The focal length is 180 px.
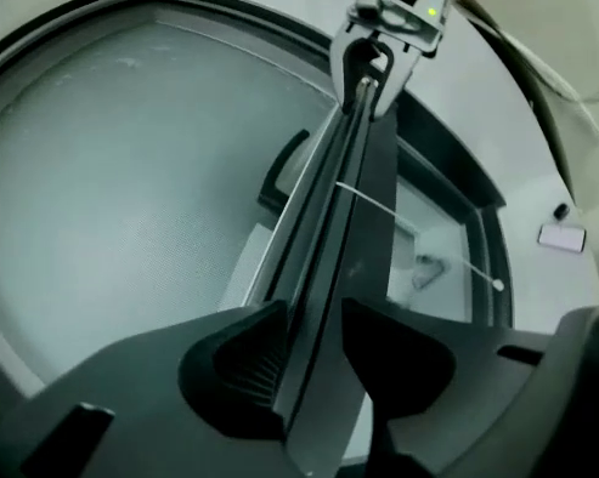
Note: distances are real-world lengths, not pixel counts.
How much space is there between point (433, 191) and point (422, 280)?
0.385 m

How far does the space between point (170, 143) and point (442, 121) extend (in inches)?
25.22

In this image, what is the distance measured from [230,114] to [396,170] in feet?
0.981

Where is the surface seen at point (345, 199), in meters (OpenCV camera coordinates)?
(0.048, -0.041, 0.182)

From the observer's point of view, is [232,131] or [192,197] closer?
[192,197]

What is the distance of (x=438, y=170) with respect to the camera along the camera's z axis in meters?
0.501

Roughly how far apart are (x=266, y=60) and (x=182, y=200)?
42.5cm

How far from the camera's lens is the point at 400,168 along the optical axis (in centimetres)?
53.2

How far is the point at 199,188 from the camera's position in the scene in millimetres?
215

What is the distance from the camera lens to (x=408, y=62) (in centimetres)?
12.2

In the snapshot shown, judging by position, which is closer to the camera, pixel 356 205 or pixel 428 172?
pixel 356 205

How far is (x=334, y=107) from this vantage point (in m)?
0.372

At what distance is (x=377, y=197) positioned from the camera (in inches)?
8.80

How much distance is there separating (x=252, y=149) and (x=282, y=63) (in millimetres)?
305

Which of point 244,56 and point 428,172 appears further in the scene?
point 428,172

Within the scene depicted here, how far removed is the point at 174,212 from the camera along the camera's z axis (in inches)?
7.76

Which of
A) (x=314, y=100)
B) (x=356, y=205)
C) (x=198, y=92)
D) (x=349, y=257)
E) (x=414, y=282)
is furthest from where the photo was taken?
(x=414, y=282)

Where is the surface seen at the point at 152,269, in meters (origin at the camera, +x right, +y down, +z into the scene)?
(-0.160, 0.038, 0.174)

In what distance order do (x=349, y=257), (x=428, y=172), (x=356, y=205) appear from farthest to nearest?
(x=428, y=172) > (x=356, y=205) > (x=349, y=257)

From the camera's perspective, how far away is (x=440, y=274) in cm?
63.3

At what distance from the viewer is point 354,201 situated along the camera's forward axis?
195 mm

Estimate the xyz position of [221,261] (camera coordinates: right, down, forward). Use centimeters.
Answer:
(-8.9, 2.7, 20.5)

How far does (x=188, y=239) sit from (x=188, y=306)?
0.074 meters
